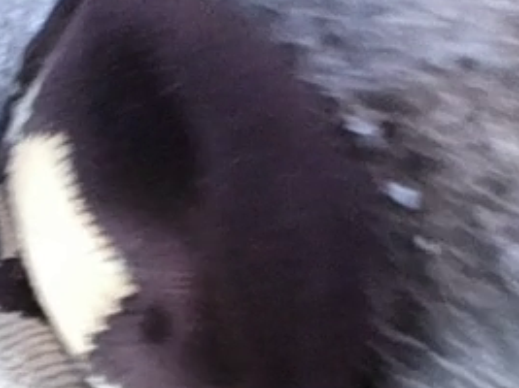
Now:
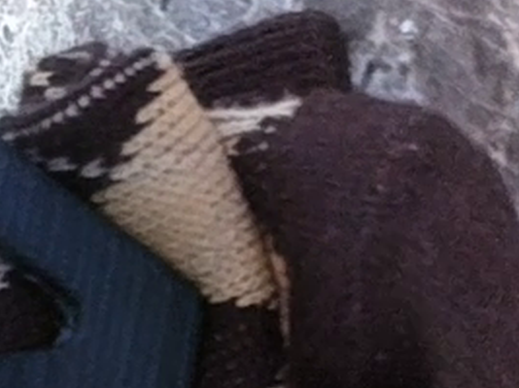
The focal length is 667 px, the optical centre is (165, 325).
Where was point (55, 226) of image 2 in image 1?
moved
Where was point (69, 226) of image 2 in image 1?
moved
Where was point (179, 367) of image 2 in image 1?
moved
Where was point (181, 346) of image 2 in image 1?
moved
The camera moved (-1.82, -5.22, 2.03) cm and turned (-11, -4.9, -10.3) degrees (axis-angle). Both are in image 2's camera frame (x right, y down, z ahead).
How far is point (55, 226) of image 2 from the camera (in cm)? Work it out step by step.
Match in image 1: it moved, so can't triangulate
Depth by eye ≈ 6.5 cm
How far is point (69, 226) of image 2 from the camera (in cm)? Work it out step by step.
Match in image 1: it moved, so can't triangulate
Depth by eye ≈ 6.5 cm
